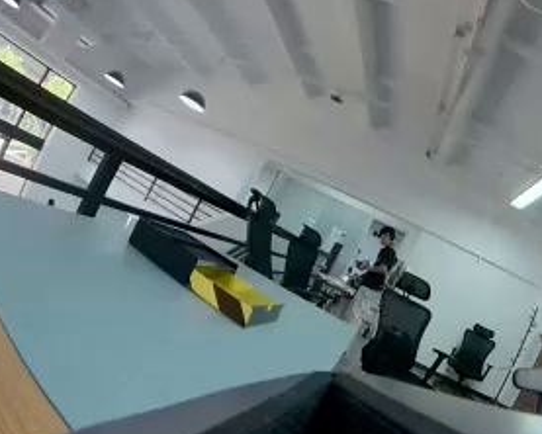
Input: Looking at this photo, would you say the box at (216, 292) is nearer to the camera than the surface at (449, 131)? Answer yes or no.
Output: Yes
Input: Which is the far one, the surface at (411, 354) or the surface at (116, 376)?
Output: surface at (411, 354)
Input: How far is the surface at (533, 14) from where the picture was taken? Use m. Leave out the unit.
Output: 1.68
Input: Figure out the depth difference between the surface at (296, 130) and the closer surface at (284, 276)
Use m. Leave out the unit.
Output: 3.29
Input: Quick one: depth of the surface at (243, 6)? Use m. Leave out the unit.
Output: 4.18
